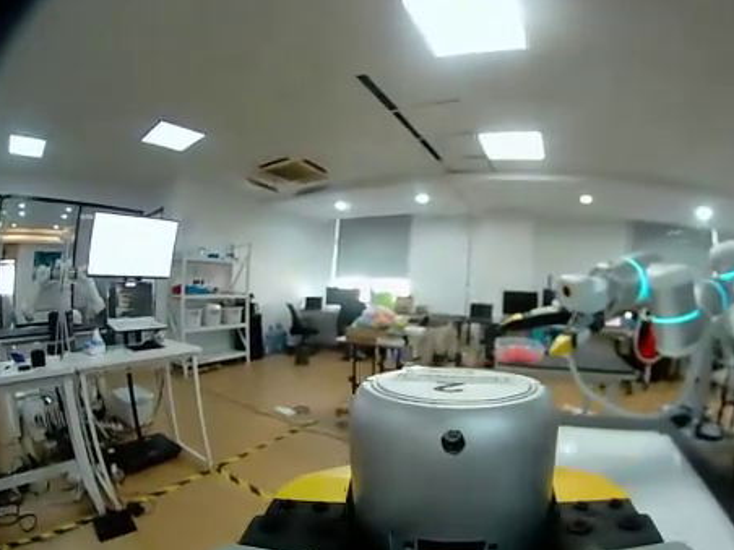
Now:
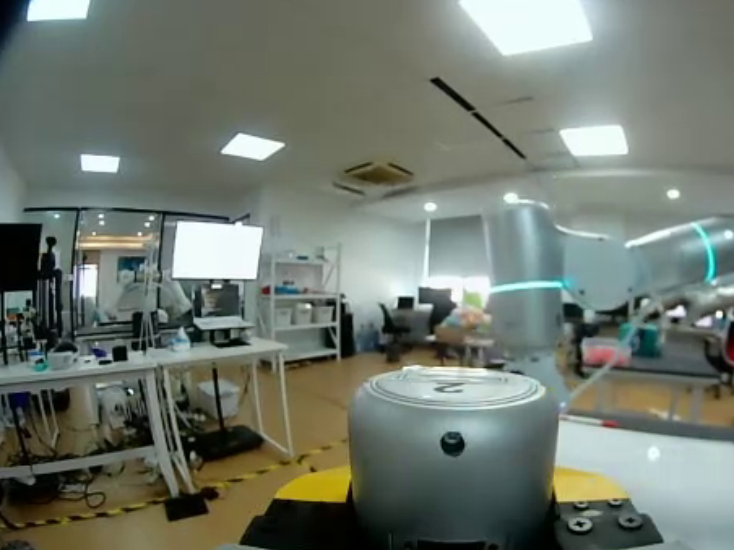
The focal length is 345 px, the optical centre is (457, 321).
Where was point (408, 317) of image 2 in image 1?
[316, 318]
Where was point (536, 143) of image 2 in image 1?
[454, 145]
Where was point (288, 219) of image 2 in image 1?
[200, 215]
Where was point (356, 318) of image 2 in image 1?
[264, 319]
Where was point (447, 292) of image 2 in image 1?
[355, 293]
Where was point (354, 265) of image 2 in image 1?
[263, 264]
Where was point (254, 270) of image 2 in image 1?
[168, 267]
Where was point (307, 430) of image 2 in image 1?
[223, 437]
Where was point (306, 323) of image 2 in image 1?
[216, 324]
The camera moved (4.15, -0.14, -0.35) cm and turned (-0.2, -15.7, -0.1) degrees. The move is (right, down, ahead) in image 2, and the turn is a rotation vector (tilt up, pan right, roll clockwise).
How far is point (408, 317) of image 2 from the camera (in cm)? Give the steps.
Same point in image 1: (316, 318)
Lens distortion: too large to triangulate
Estimated depth ≈ 595.6 cm
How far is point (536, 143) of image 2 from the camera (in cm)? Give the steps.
Same point in image 1: (454, 145)
Lens distortion: too large to triangulate
Estimated depth ≈ 313.1 cm
